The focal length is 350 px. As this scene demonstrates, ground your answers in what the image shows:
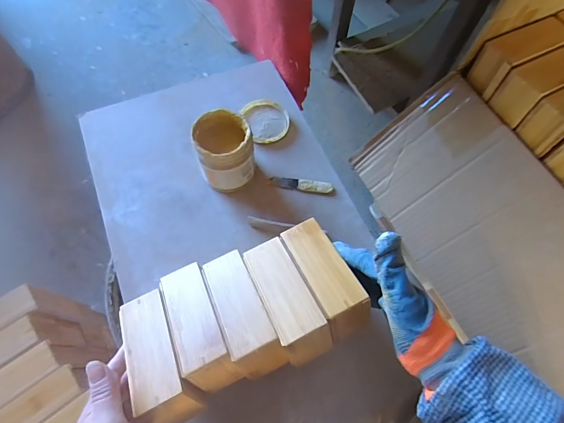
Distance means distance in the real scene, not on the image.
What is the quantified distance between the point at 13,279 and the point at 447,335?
104.6 cm

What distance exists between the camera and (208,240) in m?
0.523

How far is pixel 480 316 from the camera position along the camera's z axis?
469 mm

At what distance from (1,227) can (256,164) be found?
0.836 metres

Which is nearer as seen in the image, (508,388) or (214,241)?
(508,388)

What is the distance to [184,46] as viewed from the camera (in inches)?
47.31

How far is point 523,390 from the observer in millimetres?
281

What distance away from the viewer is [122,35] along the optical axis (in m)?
1.270

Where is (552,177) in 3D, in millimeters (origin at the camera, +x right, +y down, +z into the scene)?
(330, -41, 414)

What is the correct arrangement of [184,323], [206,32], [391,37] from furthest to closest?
[206,32] > [391,37] > [184,323]

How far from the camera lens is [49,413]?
500mm

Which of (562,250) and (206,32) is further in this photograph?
(206,32)

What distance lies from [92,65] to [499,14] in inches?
47.38

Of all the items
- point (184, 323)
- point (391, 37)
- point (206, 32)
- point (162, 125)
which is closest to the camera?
point (184, 323)

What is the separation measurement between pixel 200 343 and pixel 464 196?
0.388m

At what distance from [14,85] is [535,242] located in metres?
1.406

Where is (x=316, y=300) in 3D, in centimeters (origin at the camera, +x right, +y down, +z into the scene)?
(3.7, 9.4, 36.6)

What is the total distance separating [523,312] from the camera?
44.0cm

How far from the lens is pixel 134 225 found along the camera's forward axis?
20.93 inches

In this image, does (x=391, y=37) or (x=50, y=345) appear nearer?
(x=50, y=345)

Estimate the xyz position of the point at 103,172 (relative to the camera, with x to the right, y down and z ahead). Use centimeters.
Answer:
(-28.3, -6.3, 56.9)

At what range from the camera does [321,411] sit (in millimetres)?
428

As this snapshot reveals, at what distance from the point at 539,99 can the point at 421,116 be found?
0.478ft
